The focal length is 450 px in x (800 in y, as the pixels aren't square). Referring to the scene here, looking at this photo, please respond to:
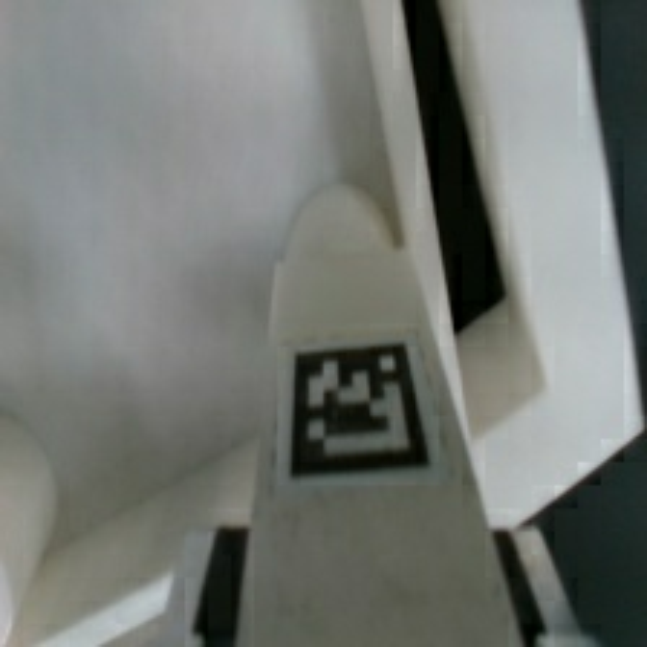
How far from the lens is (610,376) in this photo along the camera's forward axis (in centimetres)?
11.0

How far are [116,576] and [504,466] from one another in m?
0.106

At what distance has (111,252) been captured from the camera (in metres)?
0.129

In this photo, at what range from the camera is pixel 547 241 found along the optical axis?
0.333 ft

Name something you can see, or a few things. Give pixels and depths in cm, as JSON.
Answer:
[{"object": "tabletop", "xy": [145, 232], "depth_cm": 12.7}]

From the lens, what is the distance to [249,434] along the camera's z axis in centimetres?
14.2

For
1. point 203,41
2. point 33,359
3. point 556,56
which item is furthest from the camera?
point 33,359

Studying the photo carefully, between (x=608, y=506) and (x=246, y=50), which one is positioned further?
(x=608, y=506)

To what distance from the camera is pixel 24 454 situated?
0.139 m

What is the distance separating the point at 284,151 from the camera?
119 millimetres

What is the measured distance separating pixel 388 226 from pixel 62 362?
100 millimetres

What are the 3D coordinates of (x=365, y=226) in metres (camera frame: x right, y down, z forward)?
(0.009, -0.013, 0.110)

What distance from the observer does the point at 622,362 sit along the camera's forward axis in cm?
10.9

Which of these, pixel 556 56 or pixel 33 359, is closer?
pixel 556 56

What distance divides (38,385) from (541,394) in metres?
0.142

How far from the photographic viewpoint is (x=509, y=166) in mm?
97

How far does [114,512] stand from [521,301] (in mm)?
128

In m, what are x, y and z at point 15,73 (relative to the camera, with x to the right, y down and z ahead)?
(-0.080, -0.035, 0.117)
